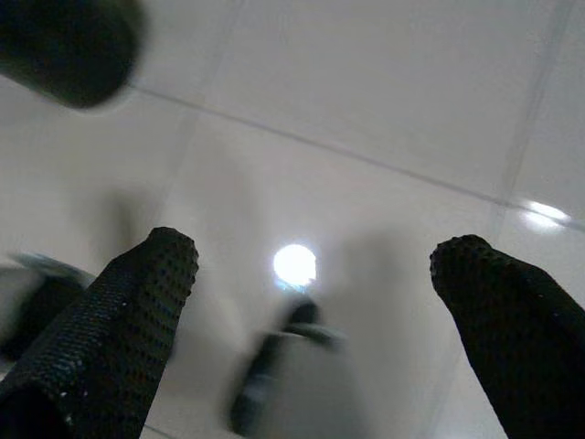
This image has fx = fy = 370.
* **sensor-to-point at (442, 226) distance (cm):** 58
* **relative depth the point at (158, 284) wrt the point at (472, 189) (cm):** -50
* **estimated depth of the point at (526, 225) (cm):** 57
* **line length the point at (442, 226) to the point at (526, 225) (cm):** 13
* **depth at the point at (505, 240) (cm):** 57
